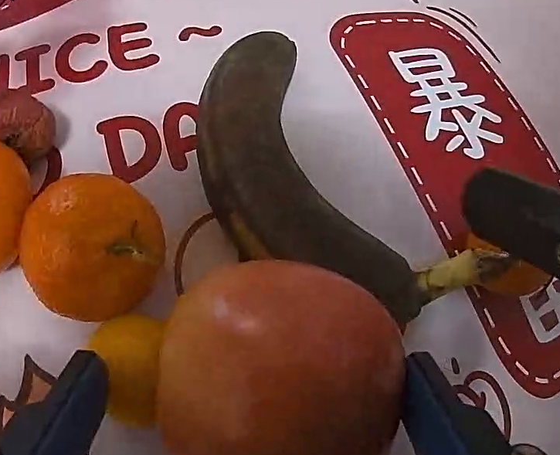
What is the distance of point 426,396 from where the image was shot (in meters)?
0.092

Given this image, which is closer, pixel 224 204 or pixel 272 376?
pixel 272 376

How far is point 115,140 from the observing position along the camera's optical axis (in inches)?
6.98

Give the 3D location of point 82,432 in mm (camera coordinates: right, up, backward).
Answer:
(-41, -43, -87)

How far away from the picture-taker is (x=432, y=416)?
8.7cm

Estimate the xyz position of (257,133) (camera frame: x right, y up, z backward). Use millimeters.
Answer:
(-7, 32, -158)

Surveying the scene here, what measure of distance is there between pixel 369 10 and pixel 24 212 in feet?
0.678

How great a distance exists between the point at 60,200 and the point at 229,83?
0.076 meters

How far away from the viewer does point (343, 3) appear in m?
0.240

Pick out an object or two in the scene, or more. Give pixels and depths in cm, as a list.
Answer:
- small dark red fruit (14, 125): 14.5 cm
- red apple (280, 385): 9.1 cm

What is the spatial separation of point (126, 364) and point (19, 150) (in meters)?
0.088

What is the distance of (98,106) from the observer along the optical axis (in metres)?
0.183

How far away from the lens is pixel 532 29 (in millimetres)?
277

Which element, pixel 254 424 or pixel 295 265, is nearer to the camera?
pixel 254 424

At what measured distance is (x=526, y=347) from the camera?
174mm

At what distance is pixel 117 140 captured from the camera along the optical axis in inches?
6.98

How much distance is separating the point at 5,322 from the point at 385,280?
129 mm

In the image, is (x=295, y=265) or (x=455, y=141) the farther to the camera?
(x=455, y=141)
